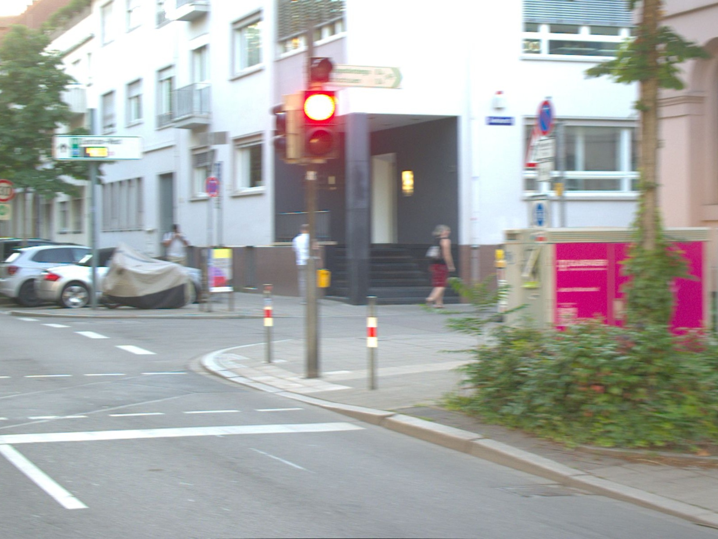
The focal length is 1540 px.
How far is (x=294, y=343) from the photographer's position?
71.3 ft

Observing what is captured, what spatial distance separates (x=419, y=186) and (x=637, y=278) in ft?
73.7

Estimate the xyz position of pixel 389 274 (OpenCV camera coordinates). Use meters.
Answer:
(0.71, 0.12, 35.13)

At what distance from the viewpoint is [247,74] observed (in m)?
40.7

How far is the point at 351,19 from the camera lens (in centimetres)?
3356

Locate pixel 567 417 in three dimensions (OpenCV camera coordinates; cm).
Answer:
(157, 110, 1156)

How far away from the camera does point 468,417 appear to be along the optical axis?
1303 centimetres

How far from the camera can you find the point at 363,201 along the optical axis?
38136 millimetres

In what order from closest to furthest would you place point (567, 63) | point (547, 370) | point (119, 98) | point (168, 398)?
point (547, 370) → point (168, 398) → point (567, 63) → point (119, 98)

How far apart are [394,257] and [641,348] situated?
24.2 m

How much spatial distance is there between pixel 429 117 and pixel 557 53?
3197mm

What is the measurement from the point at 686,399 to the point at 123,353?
35.2 ft

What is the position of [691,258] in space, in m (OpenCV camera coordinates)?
(3.04, -0.11, 14.11)

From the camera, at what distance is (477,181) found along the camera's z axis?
33274mm

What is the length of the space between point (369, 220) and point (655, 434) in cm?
2184

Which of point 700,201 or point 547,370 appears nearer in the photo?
point 547,370

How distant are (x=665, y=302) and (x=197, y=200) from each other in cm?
3441

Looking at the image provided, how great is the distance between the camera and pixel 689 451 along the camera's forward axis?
10747 millimetres

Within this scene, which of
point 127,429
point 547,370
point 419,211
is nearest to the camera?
point 547,370

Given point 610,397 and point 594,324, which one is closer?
point 610,397

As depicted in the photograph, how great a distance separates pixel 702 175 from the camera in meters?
21.1

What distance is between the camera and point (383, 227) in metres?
38.2

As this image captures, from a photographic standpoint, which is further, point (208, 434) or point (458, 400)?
point (458, 400)
